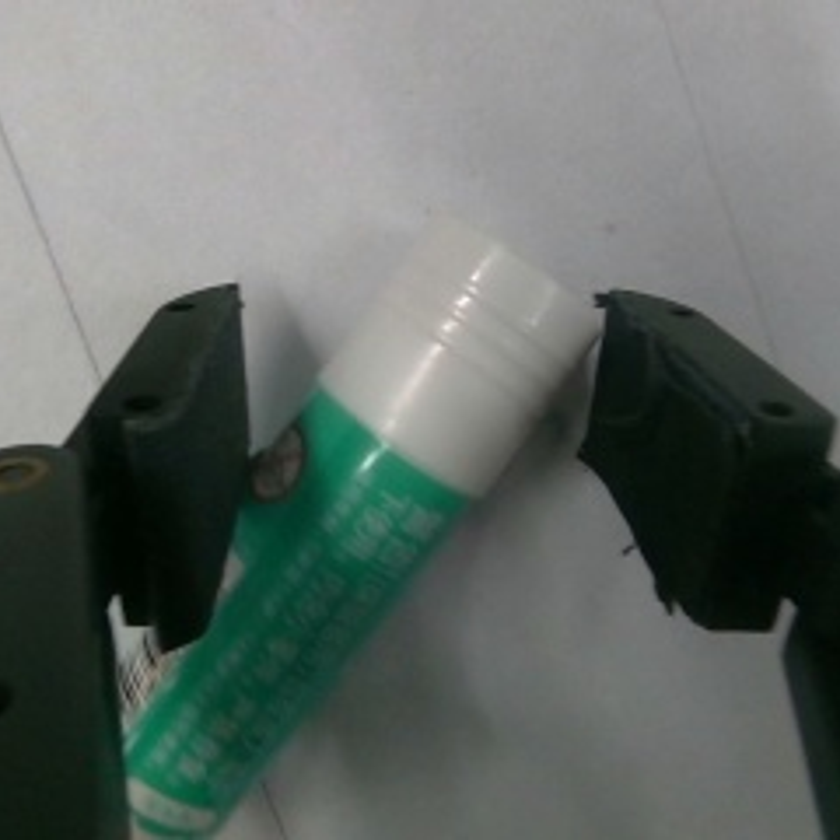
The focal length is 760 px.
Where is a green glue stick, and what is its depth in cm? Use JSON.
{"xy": [428, 397], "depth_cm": 8.5}
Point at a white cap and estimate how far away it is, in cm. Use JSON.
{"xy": [467, 344], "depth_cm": 8.4}
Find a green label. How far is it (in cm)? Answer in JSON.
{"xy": [348, 516], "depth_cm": 8.7}
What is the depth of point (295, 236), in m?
0.108
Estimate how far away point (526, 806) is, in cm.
11.6
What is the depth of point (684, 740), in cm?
11.2
